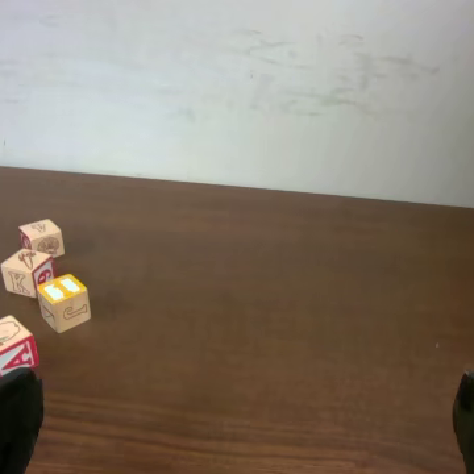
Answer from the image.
The camera is separated from the blocks by 0.29 m.
Relative to the gripper, the blocks is on the left.
